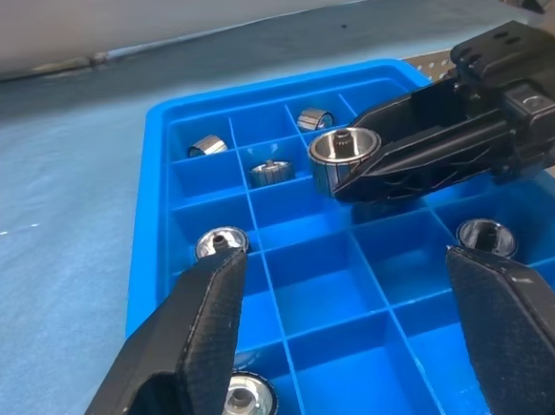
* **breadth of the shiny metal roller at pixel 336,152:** 3.5 cm
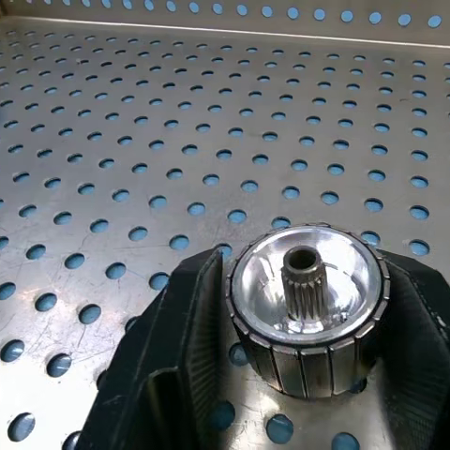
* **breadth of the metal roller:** 3.4 cm
